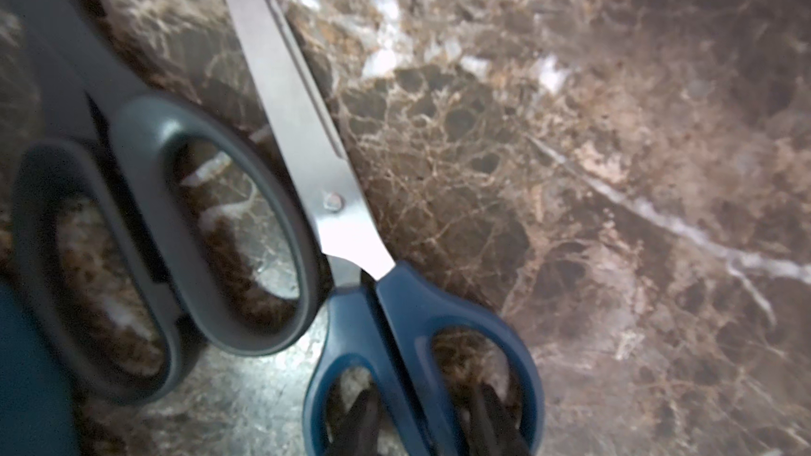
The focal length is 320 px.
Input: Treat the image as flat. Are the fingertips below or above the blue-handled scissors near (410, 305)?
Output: below
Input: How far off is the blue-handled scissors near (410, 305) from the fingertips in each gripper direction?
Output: 3 millimetres to the left, 33 millimetres up, 4 millimetres forward
